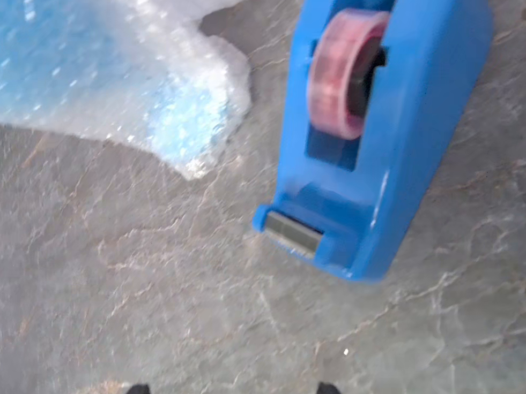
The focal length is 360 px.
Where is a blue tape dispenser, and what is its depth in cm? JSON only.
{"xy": [395, 28], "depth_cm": 11.4}
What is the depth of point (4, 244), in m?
0.431
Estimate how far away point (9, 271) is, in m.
0.411
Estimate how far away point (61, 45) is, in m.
0.138
